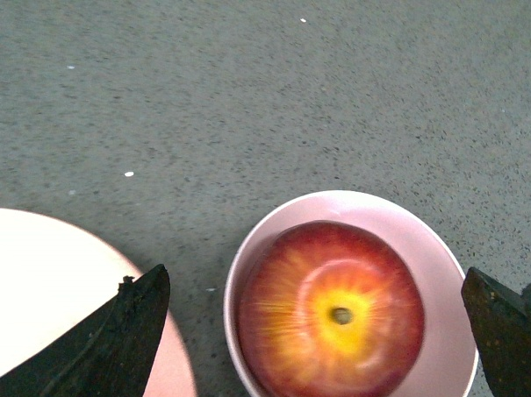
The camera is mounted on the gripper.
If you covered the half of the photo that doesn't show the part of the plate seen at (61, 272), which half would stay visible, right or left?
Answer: left
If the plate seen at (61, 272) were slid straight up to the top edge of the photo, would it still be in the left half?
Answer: yes
